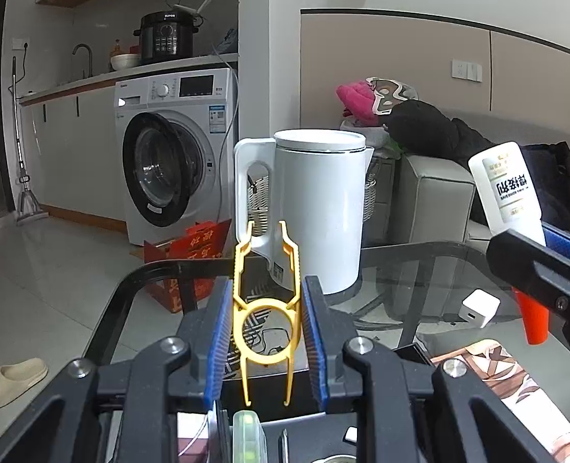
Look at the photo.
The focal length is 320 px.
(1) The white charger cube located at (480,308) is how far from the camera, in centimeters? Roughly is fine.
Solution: 37
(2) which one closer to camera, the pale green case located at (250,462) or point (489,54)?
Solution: pale green case located at (250,462)
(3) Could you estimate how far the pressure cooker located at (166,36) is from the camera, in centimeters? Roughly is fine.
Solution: 116
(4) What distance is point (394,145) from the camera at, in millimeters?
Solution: 1188
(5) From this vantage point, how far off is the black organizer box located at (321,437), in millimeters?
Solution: 236
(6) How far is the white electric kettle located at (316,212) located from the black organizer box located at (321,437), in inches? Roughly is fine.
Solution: 11
